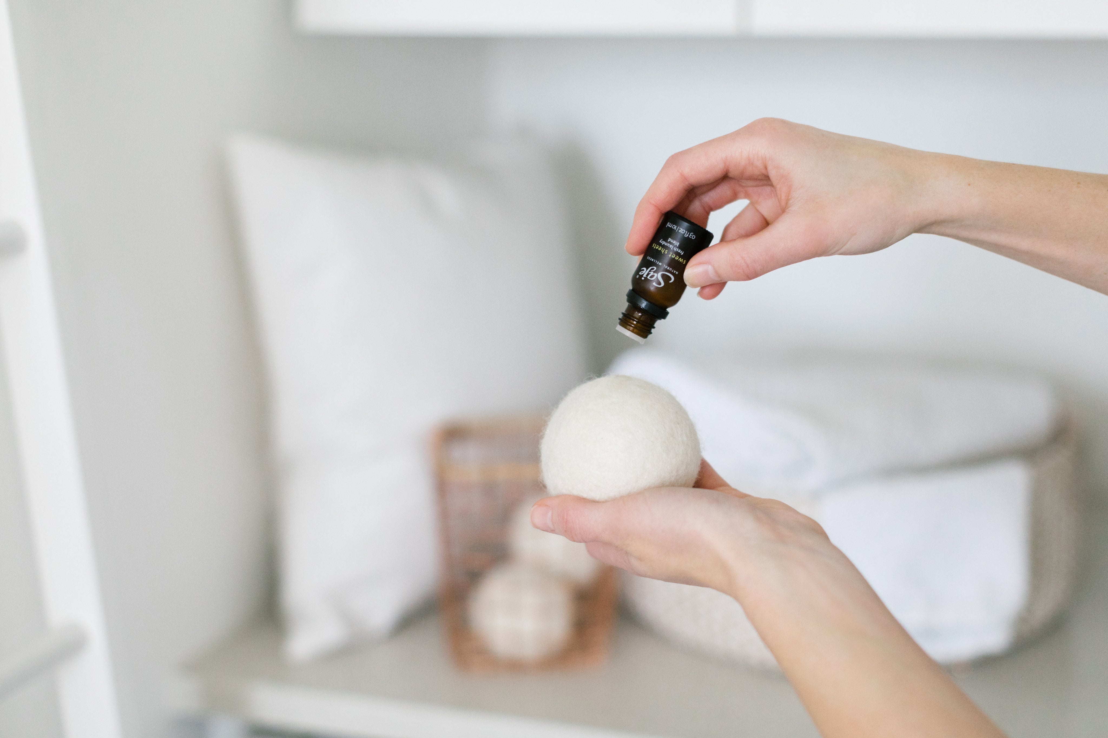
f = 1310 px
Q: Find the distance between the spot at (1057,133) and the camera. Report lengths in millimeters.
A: The distance from the camera to the spot at (1057,133) is 1136 millimeters.
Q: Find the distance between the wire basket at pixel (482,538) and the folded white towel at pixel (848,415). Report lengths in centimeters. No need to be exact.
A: From the wire basket at pixel (482,538) to the folded white towel at pixel (848,415) it is 28 centimeters.
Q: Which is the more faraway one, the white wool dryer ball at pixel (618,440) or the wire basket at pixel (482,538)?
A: Measured from the camera, the farther of the white wool dryer ball at pixel (618,440) and the wire basket at pixel (482,538) is the wire basket.
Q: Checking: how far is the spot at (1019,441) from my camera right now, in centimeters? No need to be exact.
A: Seen from the camera, the spot at (1019,441) lies at a depth of 98 centimeters.
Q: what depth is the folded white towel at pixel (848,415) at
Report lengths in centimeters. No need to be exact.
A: Relative to the camera, the folded white towel at pixel (848,415) sits at a depth of 94 centimeters.
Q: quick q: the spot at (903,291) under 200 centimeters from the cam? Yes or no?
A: Yes.
